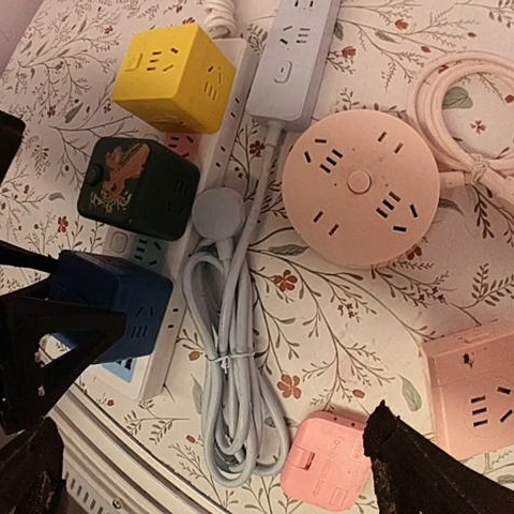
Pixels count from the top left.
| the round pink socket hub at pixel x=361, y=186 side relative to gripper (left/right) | right |
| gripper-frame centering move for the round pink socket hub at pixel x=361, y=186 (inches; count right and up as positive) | 3.5, 1.5 |
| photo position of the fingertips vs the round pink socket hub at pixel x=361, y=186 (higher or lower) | lower |
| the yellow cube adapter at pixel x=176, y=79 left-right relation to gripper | left |
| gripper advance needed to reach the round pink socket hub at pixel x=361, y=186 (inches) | 5.5 |
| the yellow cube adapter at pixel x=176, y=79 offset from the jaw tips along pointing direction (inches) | 6.6 |
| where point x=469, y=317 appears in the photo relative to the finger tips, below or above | above |
